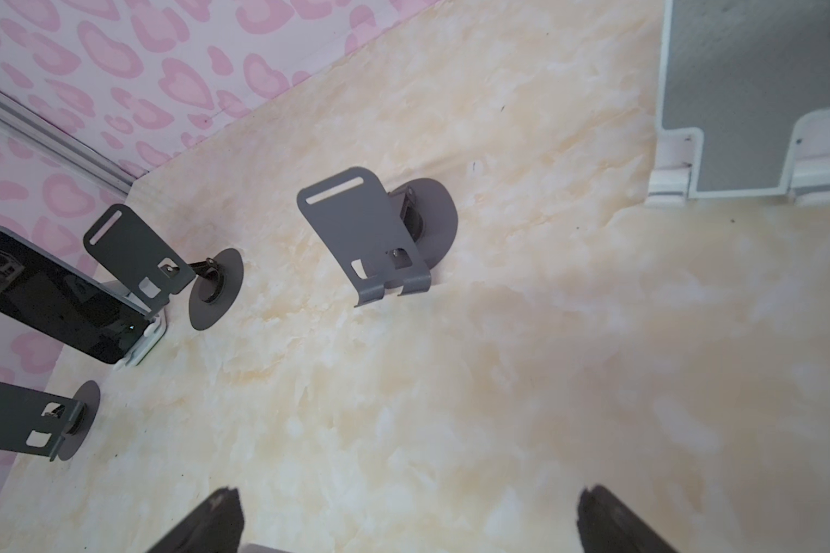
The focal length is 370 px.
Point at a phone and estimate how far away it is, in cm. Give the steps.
Pixel: (55, 300)
Edges: (36, 329), (71, 267)
Size in pixels = √((71 - 36)² + (329 - 267)²) = 71 px
Physical size ≈ 7.2 cm
Distance from the camera = focal length · physical size / size in pixels = 370 · 7.2 / 71 = 37.5 cm
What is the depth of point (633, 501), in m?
0.155
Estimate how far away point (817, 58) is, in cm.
13.2
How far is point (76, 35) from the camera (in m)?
0.474
